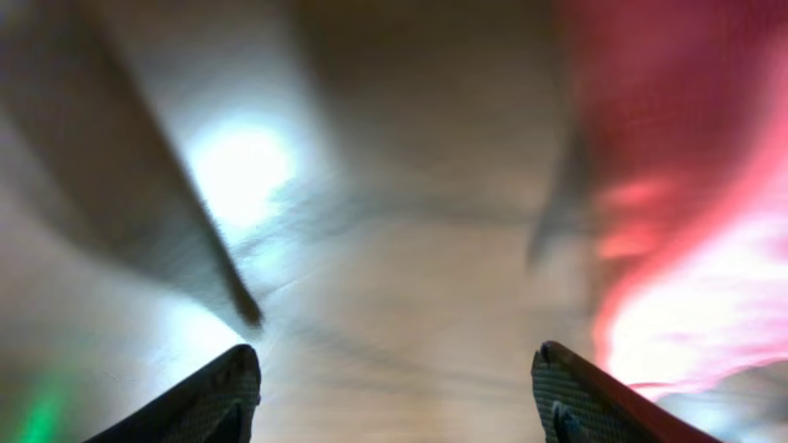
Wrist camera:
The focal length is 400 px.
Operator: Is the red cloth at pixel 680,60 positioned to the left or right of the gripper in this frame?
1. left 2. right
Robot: 2.
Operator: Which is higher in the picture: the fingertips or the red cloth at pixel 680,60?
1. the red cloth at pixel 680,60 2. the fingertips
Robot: 1.
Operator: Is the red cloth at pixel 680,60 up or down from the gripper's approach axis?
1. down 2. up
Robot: 2.
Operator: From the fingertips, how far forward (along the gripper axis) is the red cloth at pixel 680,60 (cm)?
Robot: 0.6 cm
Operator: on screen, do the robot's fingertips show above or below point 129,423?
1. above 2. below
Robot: 1.
